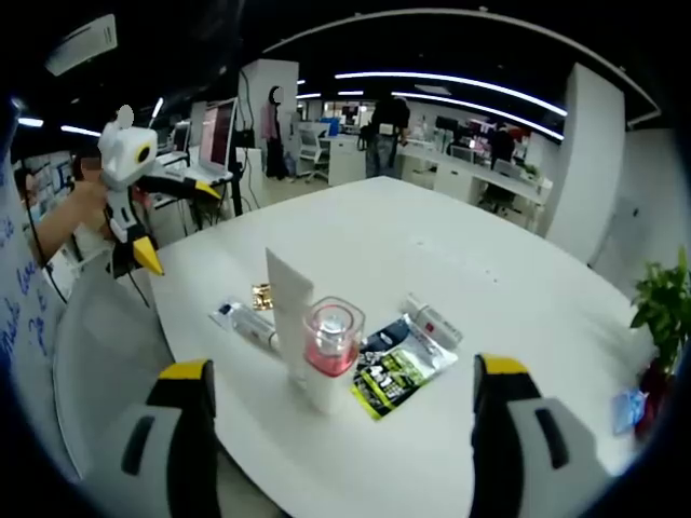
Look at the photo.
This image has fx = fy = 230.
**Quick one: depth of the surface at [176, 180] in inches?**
9.5

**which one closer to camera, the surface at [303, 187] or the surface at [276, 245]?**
surface at [276, 245]

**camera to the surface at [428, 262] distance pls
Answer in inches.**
20.0

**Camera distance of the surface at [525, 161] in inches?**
132.7

